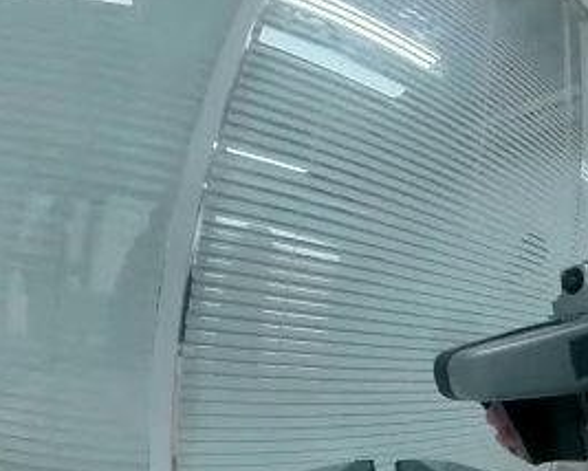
the point at column 131, row 159 camera distance	46.9 centimetres.
3D distance between the point at column 223, row 366 and the point at column 190, row 201	24.3 centimetres.
more distant: the point at column 190, row 201 or the point at column 545, row 375	The point at column 190, row 201.
the point at column 437, row 265 distance from lens	60.1 centimetres.
the point at column 80, row 359 depth estimate	41.9 centimetres.
depth reading for the point at column 223, row 366	48.4 centimetres.
depth of the point at column 199, row 425	46.1 centimetres.
